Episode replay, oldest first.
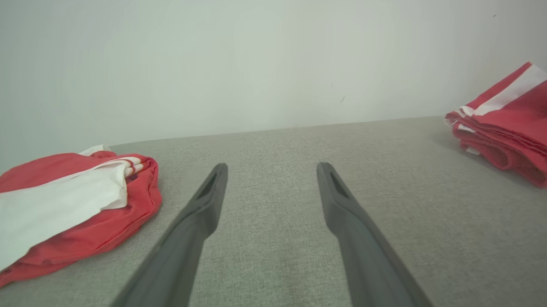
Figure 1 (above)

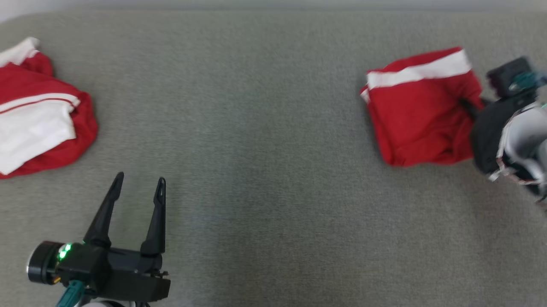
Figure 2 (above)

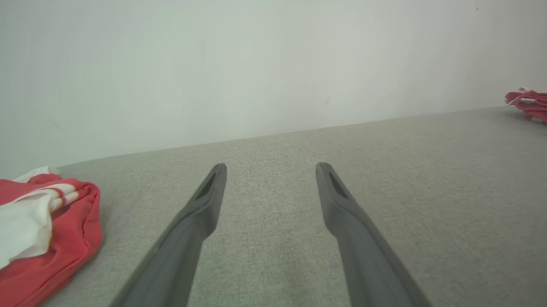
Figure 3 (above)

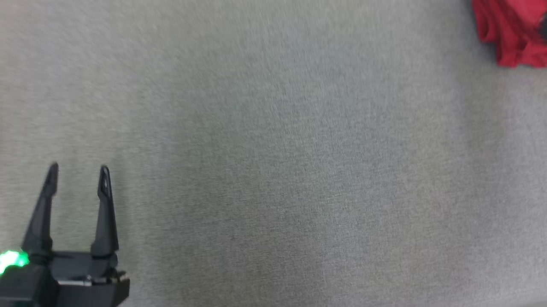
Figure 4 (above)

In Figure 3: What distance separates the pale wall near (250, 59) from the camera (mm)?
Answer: 456mm
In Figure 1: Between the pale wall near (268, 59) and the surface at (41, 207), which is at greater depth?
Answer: the pale wall near (268, 59)
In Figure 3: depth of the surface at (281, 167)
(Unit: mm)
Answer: 260mm
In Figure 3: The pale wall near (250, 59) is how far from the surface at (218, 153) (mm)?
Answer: 245mm
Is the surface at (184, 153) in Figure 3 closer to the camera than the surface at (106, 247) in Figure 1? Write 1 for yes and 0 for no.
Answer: 0
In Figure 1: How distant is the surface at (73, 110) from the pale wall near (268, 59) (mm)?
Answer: 467mm
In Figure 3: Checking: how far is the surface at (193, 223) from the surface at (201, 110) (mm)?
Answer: 442mm
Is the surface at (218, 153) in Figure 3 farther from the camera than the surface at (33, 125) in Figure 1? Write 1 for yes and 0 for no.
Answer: 0
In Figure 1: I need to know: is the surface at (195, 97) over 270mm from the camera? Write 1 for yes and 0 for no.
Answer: 1
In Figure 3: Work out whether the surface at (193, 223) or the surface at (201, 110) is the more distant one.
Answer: the surface at (201, 110)
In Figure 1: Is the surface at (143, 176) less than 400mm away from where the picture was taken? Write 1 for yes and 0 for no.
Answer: 1
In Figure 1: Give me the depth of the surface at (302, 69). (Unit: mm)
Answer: 520mm
